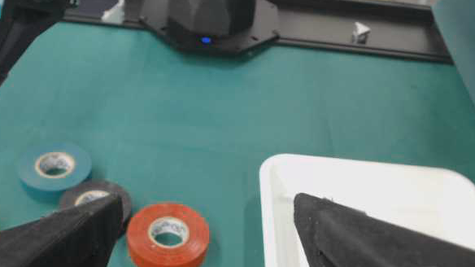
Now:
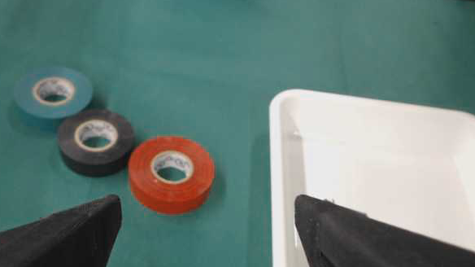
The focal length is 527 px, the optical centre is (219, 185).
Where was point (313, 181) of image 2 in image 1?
hidden
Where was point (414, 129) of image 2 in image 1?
[399, 187]
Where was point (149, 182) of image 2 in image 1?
[147, 248]
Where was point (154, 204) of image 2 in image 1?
out of view
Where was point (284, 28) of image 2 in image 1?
[271, 98]
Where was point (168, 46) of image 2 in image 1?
[162, 119]
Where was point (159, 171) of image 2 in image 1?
[156, 236]
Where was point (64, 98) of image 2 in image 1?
[65, 171]
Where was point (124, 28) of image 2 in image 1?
[120, 104]
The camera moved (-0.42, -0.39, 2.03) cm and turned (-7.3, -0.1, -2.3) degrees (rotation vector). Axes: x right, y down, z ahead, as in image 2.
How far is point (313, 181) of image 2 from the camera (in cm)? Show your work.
In image 1: hidden, so can't triangulate
Estimated depth ~ 48.0 cm
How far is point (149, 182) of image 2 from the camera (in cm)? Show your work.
In image 1: (147, 248)
Lens distortion: small
Without the rotation = (147, 248) rotated by (7.3, 0.1, 2.3) degrees = (147, 178)
Parallax in y = 178 - 182 = -4 px, too small to triangulate
Estimated depth ~ 43.2 cm
